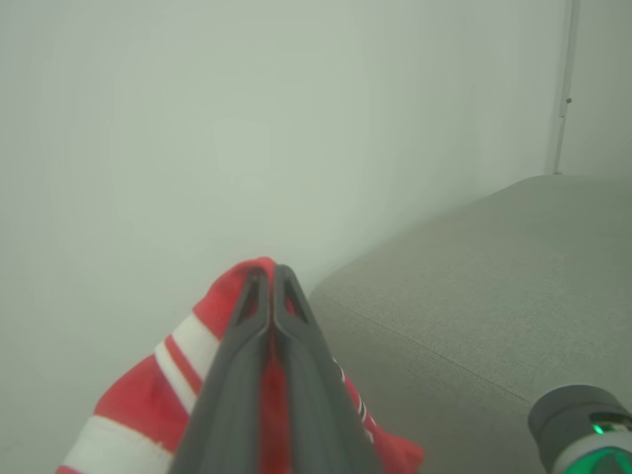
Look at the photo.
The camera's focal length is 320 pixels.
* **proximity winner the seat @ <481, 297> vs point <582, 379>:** point <582, 379>
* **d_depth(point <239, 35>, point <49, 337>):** 4.0 inches
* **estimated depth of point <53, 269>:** 18.9 inches
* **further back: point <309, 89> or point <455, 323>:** point <309, 89>
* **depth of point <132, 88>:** 19.8 inches
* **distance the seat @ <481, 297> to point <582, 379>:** 6.8 inches
